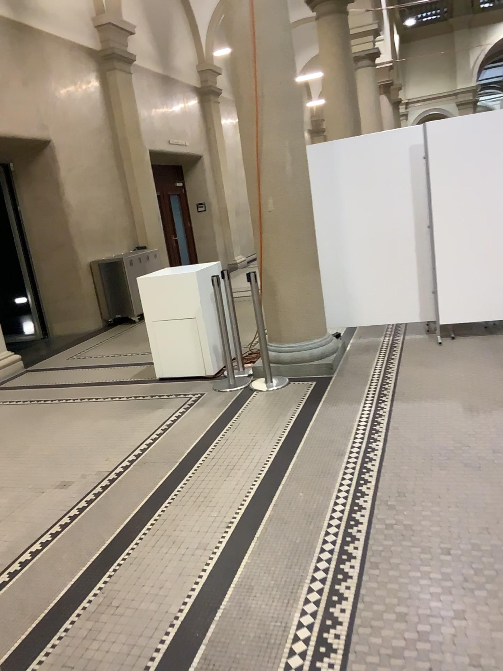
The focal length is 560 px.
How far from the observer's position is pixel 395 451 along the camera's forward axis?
3205 mm

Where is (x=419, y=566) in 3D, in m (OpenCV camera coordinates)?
(0.67, 0.95, 2.22)

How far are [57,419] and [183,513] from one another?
212 cm

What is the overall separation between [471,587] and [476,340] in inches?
129

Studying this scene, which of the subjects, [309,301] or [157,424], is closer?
[157,424]

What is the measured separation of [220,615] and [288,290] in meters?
2.97

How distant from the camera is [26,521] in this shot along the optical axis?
3.01 meters

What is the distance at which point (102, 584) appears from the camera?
7.87 ft

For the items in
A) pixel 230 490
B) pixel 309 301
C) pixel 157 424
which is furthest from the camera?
pixel 309 301

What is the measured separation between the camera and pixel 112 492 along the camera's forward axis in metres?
3.20

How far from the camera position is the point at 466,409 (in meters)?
3.61

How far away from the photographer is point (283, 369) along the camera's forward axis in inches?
193

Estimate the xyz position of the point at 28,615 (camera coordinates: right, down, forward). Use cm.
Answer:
(-89, 116, 225)

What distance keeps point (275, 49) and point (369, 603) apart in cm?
390

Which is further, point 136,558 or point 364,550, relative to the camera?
point 136,558

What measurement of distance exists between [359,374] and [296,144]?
6.40 feet

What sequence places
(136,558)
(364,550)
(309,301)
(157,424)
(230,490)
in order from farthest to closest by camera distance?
(309,301) → (157,424) → (230,490) → (136,558) → (364,550)

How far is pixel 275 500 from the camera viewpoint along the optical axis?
2.86m

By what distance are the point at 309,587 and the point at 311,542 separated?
0.29m

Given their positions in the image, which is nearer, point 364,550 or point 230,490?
point 364,550

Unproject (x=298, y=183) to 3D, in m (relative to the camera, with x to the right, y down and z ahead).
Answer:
(0.40, -1.18, 4.56)

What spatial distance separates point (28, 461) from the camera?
12.6ft

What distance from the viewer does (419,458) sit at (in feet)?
10.1
